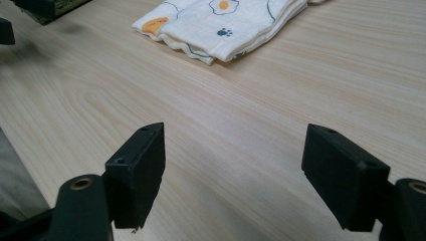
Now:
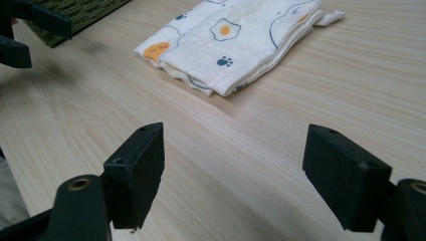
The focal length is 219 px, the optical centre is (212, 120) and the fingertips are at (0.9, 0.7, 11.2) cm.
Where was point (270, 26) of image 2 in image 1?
[267, 1]
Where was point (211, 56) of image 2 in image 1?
[211, 28]
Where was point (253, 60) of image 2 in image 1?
[252, 31]
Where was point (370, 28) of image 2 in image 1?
[360, 5]
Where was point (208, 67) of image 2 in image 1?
[208, 37]
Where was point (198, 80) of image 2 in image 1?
[199, 49]
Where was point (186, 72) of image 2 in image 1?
[187, 42]
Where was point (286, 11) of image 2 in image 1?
out of view
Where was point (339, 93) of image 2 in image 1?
[333, 60]
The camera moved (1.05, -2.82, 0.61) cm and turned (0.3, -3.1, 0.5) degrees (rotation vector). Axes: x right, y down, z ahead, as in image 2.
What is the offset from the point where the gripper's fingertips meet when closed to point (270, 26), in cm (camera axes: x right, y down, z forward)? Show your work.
Match in image 1: (267, 1)
Lens distortion: small
Without the rotation = (267, 1) rotated by (-0.3, 3.1, -0.5) degrees = (279, 0)
Shift in y = 0 − 26 = -26 px
Pixels from centre = 0 − 120 = -120 px
Depth = (focal length × move down − pixels from centre × move ahead) / shift = (219 × (-2.82) − (-120) × 0.61) / (-26) = (-617.58 − (-73.2)) / (-26) = -544.38 / (-26) = 20.9 cm
Right of the camera = (x − centre x) × depth / focal length = (270 − 212) × 20.9 / 219 = 5.5 cm
Down from the camera = (y − centre y) × depth / focal length = (26 − 120) × 20.9 / 219 = -9.0 cm
From the fingertips = (right, down, depth) − fingertips = (5.5, -9.0, 20.9) − (0.9, 0.7, 11.2) = (4.6, -9.7, 9.7) cm
Between the fingers? no
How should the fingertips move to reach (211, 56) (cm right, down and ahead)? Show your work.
Match in image 1: (211, 28)
Lens distortion: small
Without the rotation = (211, 28) rotated by (-0.3, 3.1, -0.5) degrees = (222, 29)
Shift in y = 29 − 56 = -27 px
Pixels from centre = 29 − 120 = -91 px
Depth = (focal length × move down − pixels from centre × move ahead) / shift = (219 × (-2.82) − (-91) × 0.61) / (-27) = (-617.58 − (-55.51)) / (-27) = -562.07 / (-27) = 20.8 cm
Right of the camera = (x − centre x) × depth / focal length = (211 − 212) × 20.8 / 219 = -0.1 cm
Down from the camera = (y − centre y) × depth / focal length = (56 − 120) × 20.8 / 219 = -6.1 cm
From the fingertips = (right, down, depth) − fingertips = (-0.1, -6.1, 20.8) − (0.9, 0.7, 11.2) = (-1.0, -6.8, 9.6) cm
Between the fingers? no
